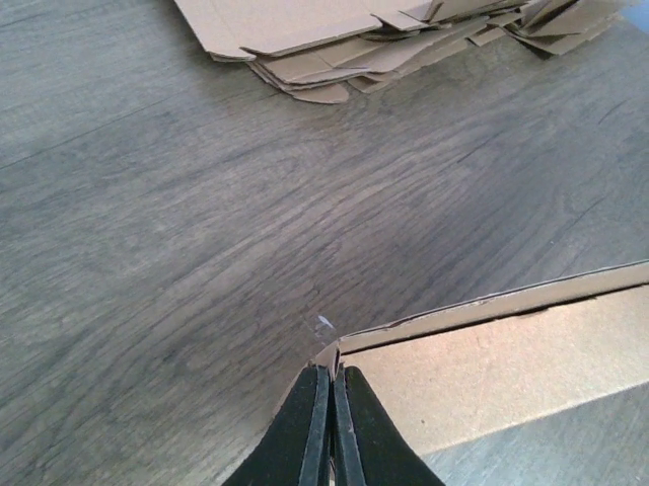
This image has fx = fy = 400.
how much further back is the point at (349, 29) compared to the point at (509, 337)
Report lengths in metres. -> 0.224m
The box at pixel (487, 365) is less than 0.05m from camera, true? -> no
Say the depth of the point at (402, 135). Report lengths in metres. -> 0.348m
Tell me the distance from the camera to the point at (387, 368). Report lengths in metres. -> 0.107m
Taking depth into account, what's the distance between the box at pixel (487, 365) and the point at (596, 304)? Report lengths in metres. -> 0.049m
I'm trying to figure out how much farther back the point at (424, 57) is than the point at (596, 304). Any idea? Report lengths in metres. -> 0.267m
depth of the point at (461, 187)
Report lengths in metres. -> 0.331m
